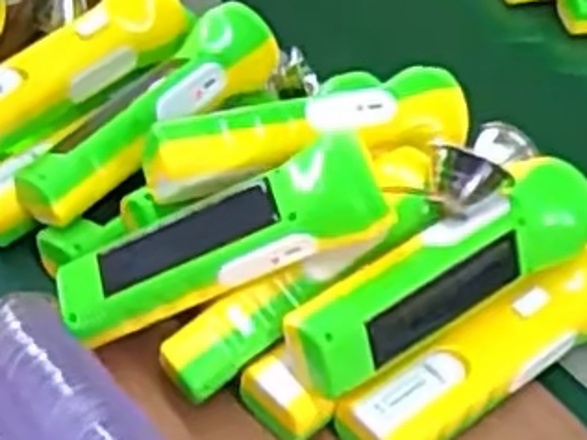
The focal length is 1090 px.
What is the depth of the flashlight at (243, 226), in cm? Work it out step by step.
Endpoints: (58, 309), (378, 177)
True size ≈ 16.5 cm
Apparent size = √((378 - 58)² + (309 - 177)²) = 346 px
Distance from the camera = focal length × true size / apparent size = 1090 × 16.5 / 346 = 52.0 cm
